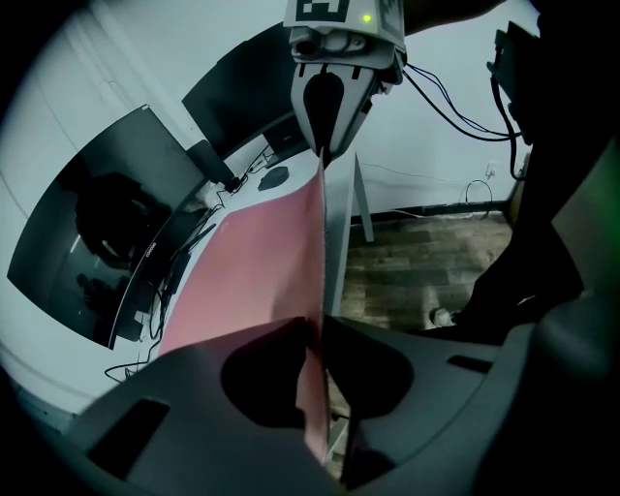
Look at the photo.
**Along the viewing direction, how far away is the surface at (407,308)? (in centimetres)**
70 cm

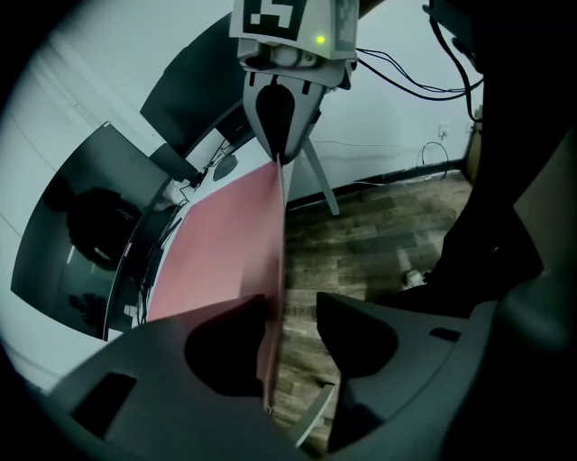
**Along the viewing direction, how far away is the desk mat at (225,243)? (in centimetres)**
15 cm

